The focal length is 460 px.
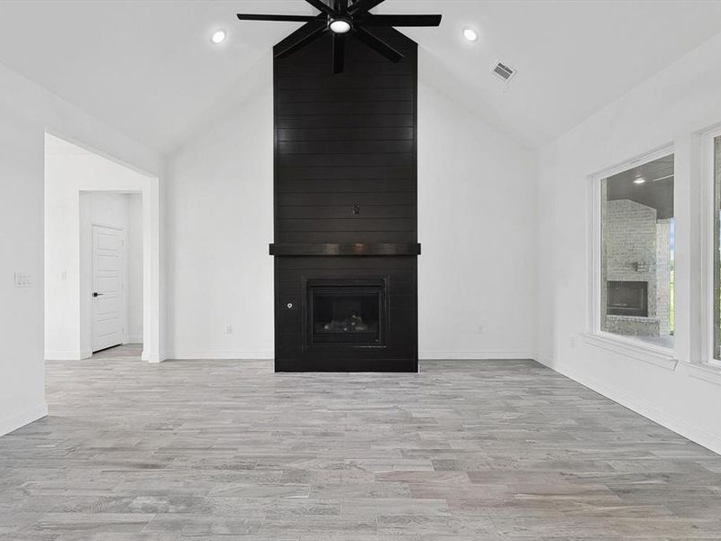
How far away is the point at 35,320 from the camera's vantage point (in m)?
3.74

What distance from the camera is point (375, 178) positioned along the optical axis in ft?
18.3

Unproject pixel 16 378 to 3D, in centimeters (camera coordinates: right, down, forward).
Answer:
(-268, 84, 352)

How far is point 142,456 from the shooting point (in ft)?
9.74

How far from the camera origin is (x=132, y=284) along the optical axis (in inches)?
301

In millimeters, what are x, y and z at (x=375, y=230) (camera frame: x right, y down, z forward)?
(177, -485, 5593)

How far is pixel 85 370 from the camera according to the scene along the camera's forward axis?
18.2ft

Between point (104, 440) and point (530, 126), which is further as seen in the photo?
point (530, 126)

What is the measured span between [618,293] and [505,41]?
268cm

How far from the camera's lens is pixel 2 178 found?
133 inches

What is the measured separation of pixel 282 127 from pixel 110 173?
2.64m

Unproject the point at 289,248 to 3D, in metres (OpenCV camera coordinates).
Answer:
(-0.84, -0.26, 5.46)

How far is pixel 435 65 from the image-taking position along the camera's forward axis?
18.5 ft

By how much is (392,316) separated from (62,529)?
390 cm

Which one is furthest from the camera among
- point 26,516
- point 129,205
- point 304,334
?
point 129,205

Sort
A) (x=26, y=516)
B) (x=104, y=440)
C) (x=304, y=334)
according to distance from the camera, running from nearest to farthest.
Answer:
(x=26, y=516), (x=104, y=440), (x=304, y=334)

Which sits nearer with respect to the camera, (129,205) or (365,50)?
(365,50)

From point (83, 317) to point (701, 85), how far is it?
715 centimetres

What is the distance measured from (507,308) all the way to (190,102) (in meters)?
4.78

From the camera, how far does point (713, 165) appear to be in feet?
11.0

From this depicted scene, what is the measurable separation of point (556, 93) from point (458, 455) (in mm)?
3617

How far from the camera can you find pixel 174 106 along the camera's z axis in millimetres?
5214

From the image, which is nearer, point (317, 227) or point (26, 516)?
point (26, 516)
